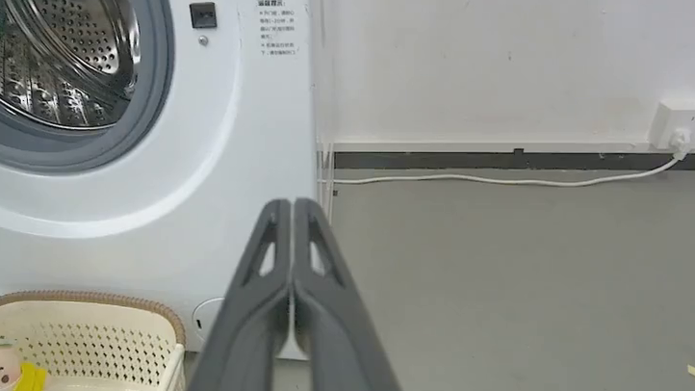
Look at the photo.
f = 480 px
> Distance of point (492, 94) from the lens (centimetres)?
97.2
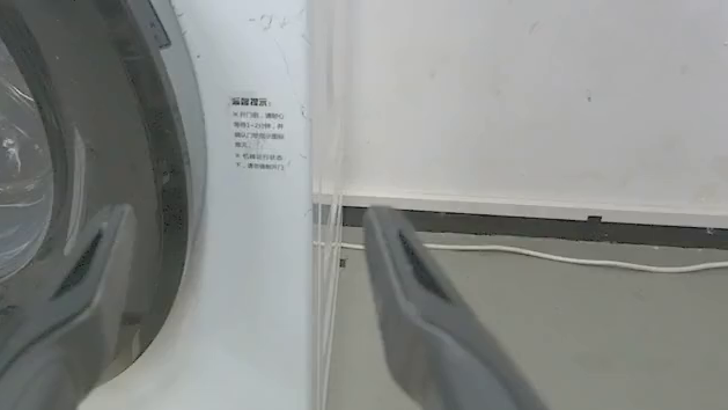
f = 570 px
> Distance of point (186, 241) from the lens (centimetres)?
30.5
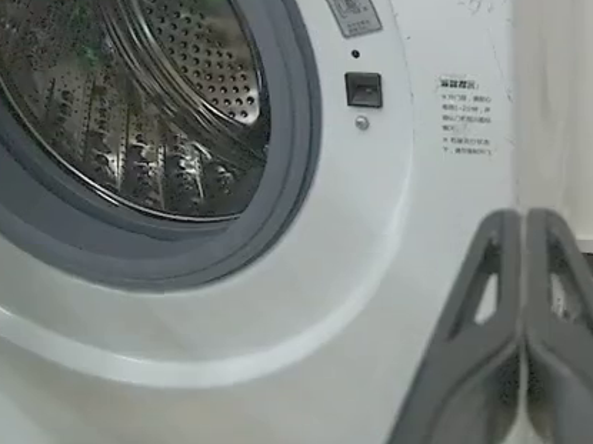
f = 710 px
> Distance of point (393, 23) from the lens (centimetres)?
39.9
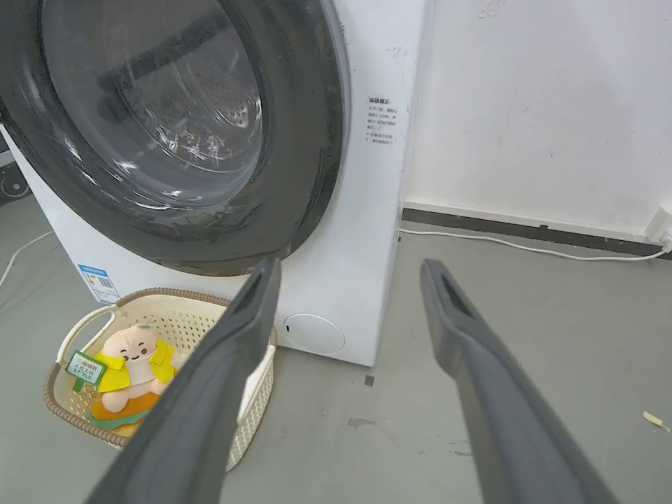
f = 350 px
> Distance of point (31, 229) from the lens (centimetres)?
101.0
